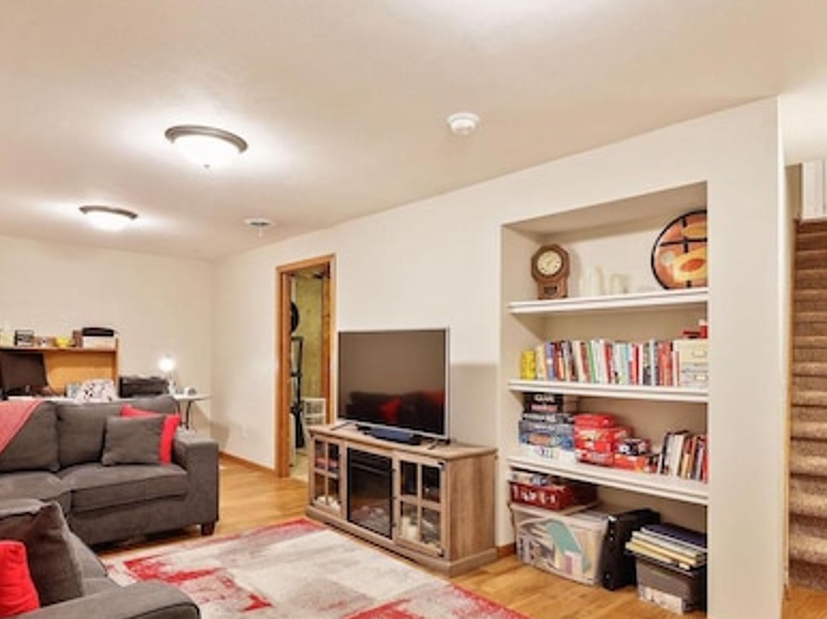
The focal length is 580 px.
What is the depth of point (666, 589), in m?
2.81
